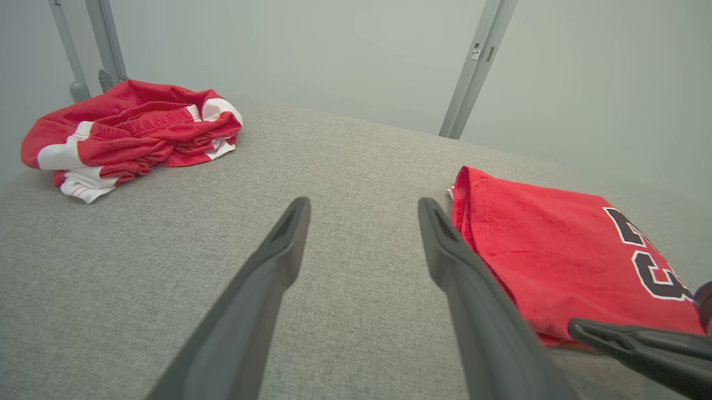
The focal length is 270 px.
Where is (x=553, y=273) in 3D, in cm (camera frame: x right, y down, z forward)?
(16.6, 6.9, 22.1)

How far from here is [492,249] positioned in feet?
0.766

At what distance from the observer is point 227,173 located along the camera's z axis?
0.957 feet

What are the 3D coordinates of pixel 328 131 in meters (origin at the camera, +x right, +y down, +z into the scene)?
(-0.040, -0.089, 0.411)

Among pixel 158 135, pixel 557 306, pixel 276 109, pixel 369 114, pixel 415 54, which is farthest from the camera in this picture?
pixel 369 114

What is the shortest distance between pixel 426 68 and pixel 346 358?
0.709 metres

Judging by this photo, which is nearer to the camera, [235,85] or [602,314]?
[602,314]

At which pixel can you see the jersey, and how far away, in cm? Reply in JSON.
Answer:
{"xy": [557, 260], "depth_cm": 22.9}

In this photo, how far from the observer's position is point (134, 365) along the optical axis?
158 millimetres

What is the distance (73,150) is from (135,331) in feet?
0.536

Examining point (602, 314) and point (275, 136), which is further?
point (275, 136)

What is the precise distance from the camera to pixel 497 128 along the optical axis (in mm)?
779

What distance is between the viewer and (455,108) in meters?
0.753

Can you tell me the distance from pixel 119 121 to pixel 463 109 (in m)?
0.752

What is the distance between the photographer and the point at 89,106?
294mm

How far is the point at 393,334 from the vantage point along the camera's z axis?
0.191 meters

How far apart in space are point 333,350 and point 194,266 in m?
0.122

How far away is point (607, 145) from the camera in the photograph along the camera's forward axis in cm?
75.9
